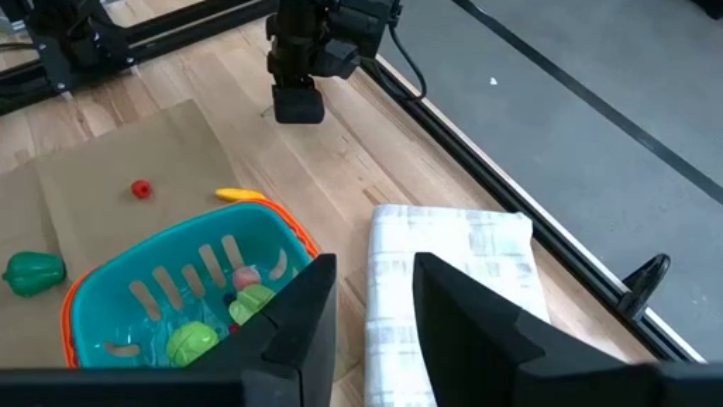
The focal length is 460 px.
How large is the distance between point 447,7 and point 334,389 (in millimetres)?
2391

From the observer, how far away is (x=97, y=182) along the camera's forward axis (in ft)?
1.954

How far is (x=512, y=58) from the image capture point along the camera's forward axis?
224.7 centimetres

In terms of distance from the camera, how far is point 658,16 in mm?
2524

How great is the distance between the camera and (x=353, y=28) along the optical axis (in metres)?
0.562

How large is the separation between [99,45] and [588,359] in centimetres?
80.5

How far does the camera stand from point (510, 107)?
204.6 centimetres

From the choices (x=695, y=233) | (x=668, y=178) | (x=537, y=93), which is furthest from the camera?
(x=537, y=93)

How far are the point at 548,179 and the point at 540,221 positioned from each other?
1.341 metres

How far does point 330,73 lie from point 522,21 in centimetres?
217.3

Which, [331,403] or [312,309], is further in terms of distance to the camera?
[331,403]

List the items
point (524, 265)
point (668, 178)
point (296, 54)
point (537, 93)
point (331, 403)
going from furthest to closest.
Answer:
point (537, 93)
point (668, 178)
point (296, 54)
point (524, 265)
point (331, 403)

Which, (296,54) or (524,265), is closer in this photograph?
(524,265)

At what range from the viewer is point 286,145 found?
0.656m

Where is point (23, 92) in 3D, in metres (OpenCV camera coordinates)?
(-0.512, -0.168, 0.656)

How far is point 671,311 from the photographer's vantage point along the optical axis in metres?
1.549

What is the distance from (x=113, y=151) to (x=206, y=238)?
25.9 centimetres

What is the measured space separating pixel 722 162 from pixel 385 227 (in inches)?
79.67

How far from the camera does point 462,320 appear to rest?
2.94 inches

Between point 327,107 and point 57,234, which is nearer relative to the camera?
point 57,234

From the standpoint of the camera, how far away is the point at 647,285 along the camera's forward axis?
53.9 centimetres

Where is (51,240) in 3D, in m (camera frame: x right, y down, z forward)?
(-0.385, 0.045, 0.546)

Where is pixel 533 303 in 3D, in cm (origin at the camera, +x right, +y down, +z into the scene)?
(19.0, 11.1, 52.0)
